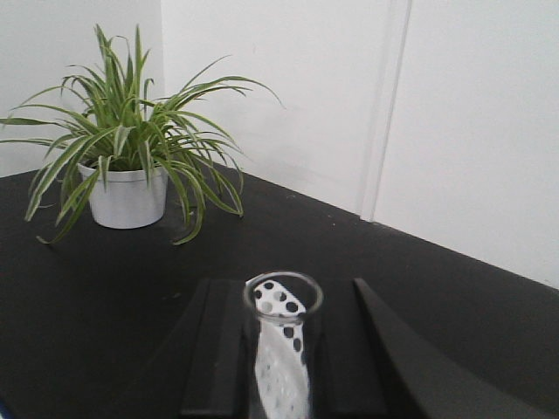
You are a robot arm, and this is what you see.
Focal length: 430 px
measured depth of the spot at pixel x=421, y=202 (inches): 35
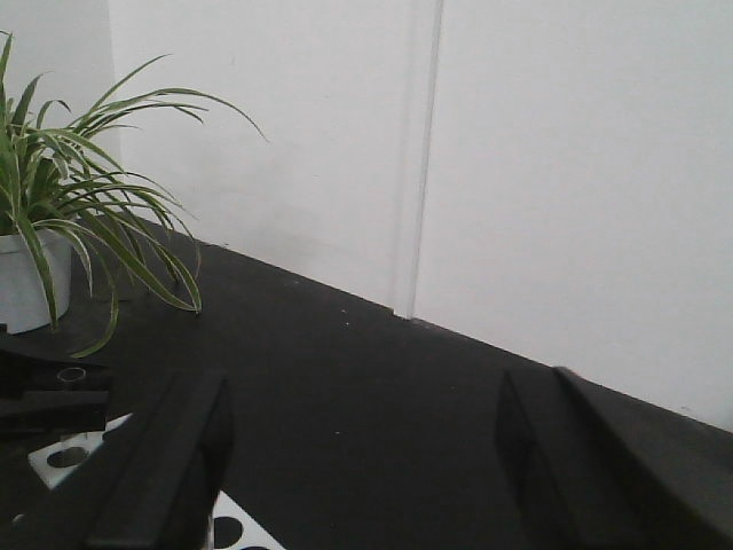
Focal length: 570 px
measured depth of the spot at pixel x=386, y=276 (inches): 32
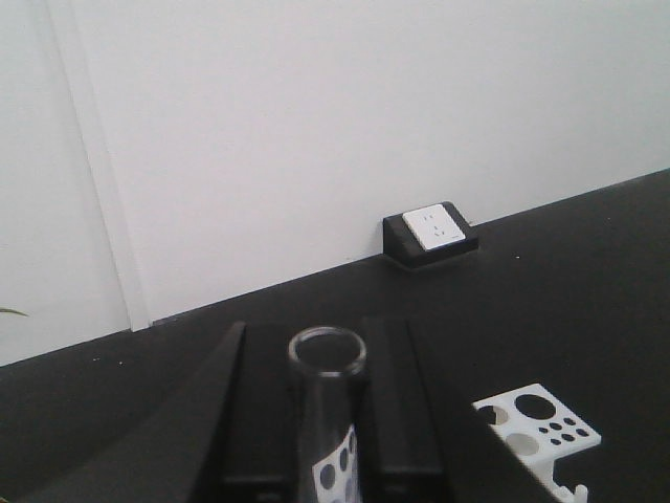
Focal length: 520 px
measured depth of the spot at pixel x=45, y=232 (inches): 27
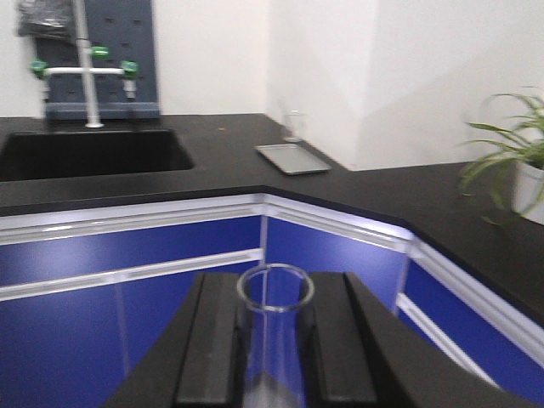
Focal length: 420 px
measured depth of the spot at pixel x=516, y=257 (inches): 33
